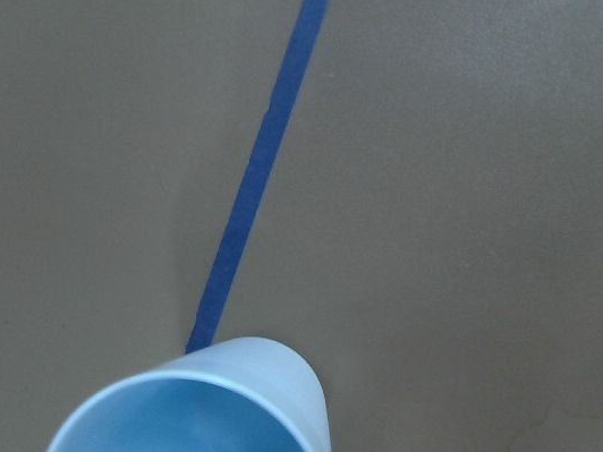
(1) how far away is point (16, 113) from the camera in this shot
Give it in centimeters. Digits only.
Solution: 22.0
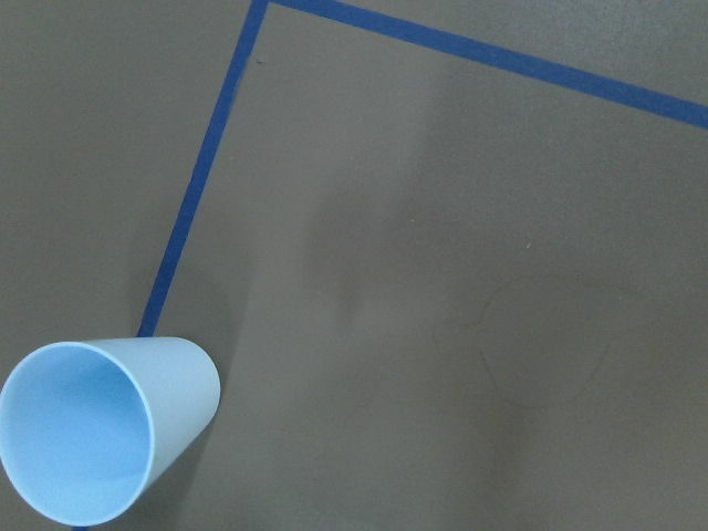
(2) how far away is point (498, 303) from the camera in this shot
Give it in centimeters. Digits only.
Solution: 26.0
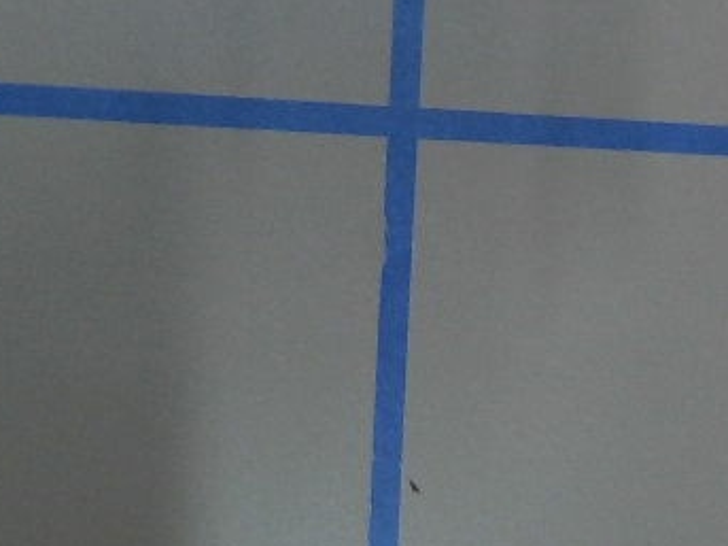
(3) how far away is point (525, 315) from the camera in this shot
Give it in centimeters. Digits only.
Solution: 33.4
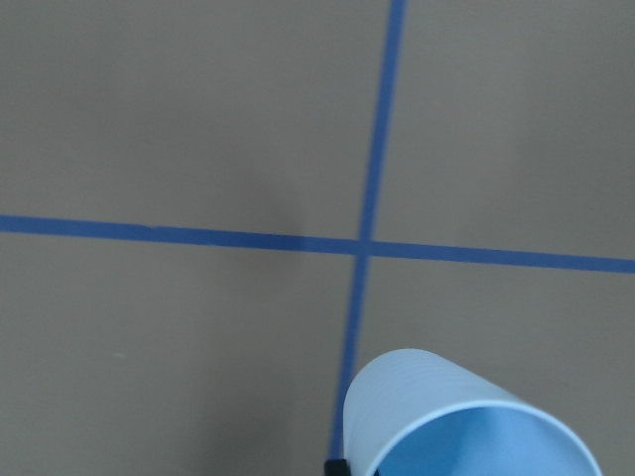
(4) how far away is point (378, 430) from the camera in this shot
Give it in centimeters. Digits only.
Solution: 16.1
